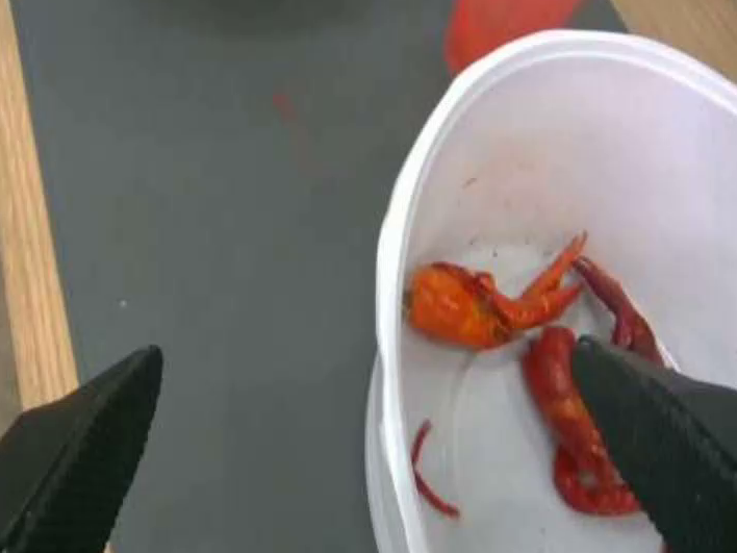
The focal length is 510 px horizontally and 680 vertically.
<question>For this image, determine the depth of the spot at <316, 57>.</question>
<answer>Close to 0.296 m.</answer>
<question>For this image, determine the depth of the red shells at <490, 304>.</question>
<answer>Close to 0.243 m.</answer>
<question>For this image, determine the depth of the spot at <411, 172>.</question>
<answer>Close to 0.166 m.</answer>
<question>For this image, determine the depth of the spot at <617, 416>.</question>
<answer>Close to 0.110 m.</answer>
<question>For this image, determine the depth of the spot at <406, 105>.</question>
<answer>Close to 0.304 m.</answer>
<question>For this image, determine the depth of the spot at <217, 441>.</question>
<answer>Close to 0.205 m.</answer>
